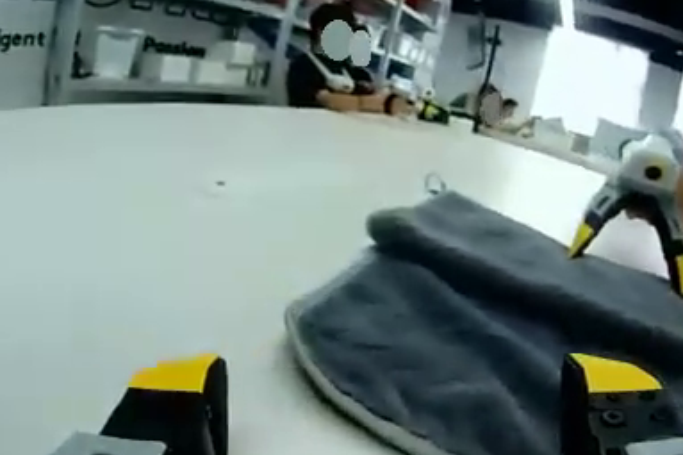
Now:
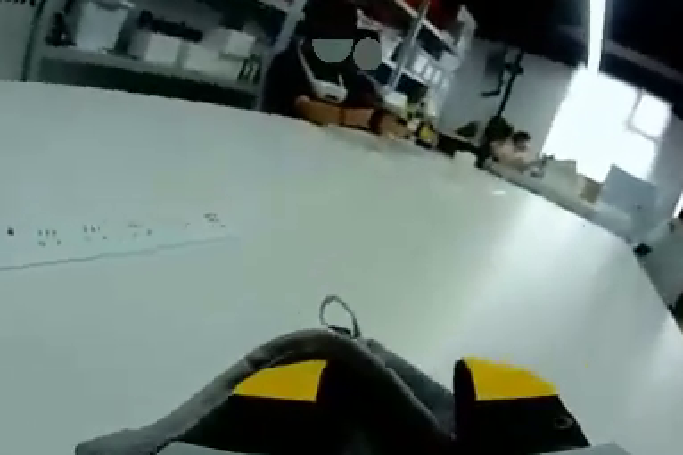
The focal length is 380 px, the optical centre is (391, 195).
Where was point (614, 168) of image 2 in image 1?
[601, 120]
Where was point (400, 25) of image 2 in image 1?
[382, 14]
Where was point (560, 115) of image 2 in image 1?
[543, 76]
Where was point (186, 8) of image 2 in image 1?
[185, 27]
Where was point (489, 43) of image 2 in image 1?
[467, 17]
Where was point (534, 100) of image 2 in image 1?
[516, 66]
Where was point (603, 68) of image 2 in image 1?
[578, 27]
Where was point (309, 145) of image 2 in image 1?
[347, 126]
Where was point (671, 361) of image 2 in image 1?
[640, 232]
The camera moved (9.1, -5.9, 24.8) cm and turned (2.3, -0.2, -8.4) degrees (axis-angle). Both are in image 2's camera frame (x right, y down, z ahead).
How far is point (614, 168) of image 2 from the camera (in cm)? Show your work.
Same point in image 1: (601, 120)
Lens distortion: too large to triangulate
Depth by eye ~ 491.3 cm
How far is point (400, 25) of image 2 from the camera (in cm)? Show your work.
Same point in image 1: (382, 14)
Lens distortion: too large to triangulate
Depth by eye ~ 384.3 cm
